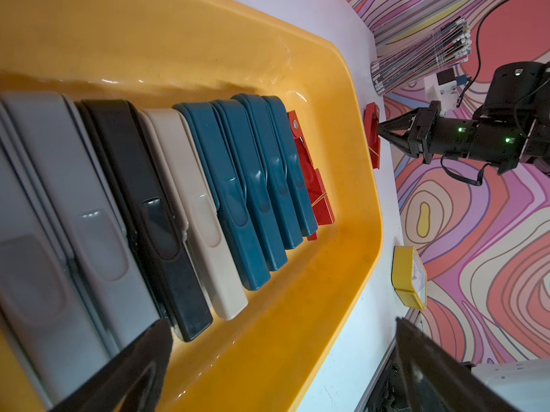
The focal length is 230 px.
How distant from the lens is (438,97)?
1.346ft

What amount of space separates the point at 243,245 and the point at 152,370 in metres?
0.100

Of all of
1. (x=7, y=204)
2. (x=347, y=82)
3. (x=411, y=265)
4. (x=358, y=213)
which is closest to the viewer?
(x=7, y=204)

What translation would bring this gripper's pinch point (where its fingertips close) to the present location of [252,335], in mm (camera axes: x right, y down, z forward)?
(-21, 60, 113)

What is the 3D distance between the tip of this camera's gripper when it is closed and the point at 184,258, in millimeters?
79

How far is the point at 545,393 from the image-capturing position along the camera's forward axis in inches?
12.08

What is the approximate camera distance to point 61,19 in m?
0.109

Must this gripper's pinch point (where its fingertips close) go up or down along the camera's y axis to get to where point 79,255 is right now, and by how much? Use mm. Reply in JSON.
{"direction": "up", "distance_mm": 27}

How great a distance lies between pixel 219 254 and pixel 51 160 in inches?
3.91

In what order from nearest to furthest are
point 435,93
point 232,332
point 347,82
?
point 232,332, point 347,82, point 435,93

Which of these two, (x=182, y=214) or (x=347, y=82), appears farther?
(x=347, y=82)

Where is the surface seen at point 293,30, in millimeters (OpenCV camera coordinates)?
(16, -142, 196)

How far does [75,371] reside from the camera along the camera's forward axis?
0.342 ft

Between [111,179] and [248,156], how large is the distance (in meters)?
0.098

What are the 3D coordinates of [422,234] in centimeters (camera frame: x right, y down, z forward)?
(42.2, 7.5, 65.0)

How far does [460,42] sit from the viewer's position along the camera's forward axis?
1.510 feet

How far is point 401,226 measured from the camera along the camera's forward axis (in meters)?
0.626

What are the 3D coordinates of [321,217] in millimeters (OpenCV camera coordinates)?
(62, 14, 304)

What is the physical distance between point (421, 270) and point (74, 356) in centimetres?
66.1

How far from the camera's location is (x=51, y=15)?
0.106 meters

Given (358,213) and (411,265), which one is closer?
(358,213)

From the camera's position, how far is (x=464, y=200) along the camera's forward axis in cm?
57.8

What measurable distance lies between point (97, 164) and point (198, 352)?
14.7 centimetres

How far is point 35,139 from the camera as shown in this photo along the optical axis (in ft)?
0.342

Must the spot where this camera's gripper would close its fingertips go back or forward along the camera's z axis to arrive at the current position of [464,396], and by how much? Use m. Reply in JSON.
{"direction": "back", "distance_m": 0.037}

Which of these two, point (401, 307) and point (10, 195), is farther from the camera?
point (401, 307)
